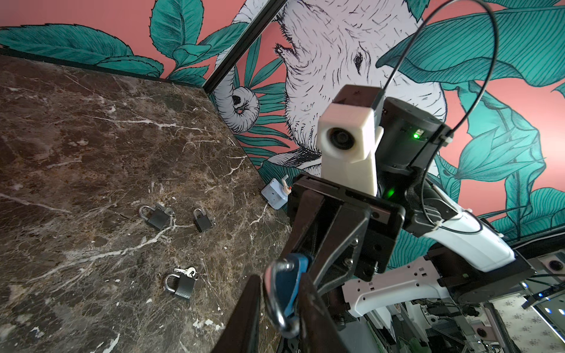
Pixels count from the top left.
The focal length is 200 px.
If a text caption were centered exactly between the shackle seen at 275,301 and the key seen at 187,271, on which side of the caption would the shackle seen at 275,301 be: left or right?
right
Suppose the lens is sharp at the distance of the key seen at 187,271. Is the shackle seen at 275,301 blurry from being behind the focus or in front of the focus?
in front of the focus
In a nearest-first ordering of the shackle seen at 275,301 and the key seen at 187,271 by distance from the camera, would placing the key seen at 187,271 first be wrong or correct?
wrong
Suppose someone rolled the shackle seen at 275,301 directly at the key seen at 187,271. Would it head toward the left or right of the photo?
left
